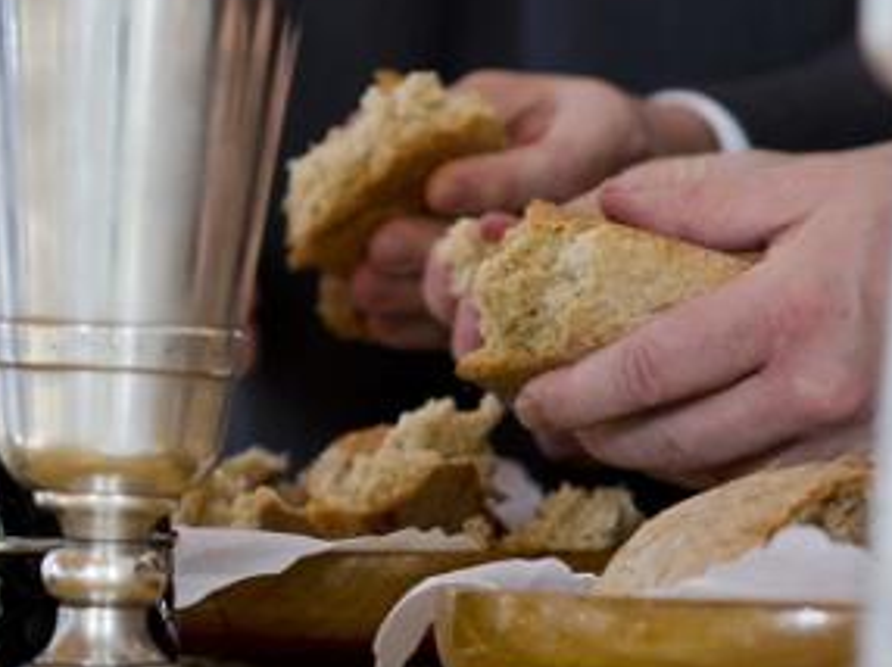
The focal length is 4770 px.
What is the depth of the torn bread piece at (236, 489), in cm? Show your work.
Endpoints: (175, 518), (298, 518)
Physical span ≈ 3.8 cm
Span in pixels = 298 - 175 = 123 px
Depth = focal length × physical span / span in pixels = 4770 × 3.8 / 123 = 147.4 cm
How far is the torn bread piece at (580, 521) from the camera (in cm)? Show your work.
Endpoints: (512, 527), (634, 529)
Physical span ≈ 3.7 cm
Span in pixels = √((634 - 512)² + (529 - 527)²) = 122 px
Depth = focal length × physical span / span in pixels = 4770 × 3.7 / 122 = 144.7 cm
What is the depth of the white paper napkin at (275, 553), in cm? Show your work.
Endpoints: (175, 569), (534, 483)
Physical span ≈ 10.5 cm
Span in pixels = √((534 - 175)² + (569 - 483)²) = 369 px
Depth = focal length × physical span / span in pixels = 4770 × 10.5 / 369 = 135.7 cm
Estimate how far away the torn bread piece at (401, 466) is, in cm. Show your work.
Endpoints: (300, 477), (493, 466)
Physical span ≈ 6.0 cm
Span in pixels = √((493 - 300)² + (477 - 466)²) = 193 px
Depth = focal length × physical span / span in pixels = 4770 × 6.0 / 193 = 148.3 cm
